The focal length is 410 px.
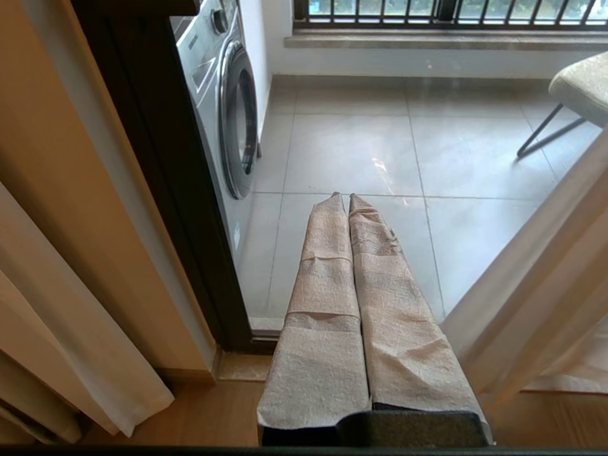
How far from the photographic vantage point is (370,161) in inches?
72.12

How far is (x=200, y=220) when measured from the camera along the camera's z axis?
821 mm

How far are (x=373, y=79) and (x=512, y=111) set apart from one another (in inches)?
27.78

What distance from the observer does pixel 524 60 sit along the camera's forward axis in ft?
6.564

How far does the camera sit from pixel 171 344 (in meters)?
1.036

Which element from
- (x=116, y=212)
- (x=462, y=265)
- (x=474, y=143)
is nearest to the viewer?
(x=116, y=212)

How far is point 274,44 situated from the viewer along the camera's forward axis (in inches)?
80.37

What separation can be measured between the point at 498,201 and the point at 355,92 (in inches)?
36.74

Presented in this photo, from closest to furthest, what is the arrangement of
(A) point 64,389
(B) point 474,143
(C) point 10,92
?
(C) point 10,92 → (A) point 64,389 → (B) point 474,143

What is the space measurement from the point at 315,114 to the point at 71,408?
1562mm

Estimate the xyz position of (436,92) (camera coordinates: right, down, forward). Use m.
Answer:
(0.690, -0.693, 2.131)

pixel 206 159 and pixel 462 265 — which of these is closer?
pixel 206 159

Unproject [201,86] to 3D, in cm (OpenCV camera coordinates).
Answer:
(-23.7, -33.1, 98.5)

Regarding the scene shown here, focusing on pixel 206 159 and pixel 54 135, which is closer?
pixel 54 135

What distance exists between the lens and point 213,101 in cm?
105.5

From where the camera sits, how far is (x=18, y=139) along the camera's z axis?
1.867 ft

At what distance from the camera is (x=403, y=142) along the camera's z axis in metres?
1.904

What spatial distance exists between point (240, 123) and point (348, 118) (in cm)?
81.3

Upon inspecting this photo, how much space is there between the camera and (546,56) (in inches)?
77.65

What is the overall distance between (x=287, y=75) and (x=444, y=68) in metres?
0.799

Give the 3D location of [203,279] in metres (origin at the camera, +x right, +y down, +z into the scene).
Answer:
(-0.232, 0.124, 0.977)

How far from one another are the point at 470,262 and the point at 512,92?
3.760ft

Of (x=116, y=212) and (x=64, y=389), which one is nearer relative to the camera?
(x=116, y=212)
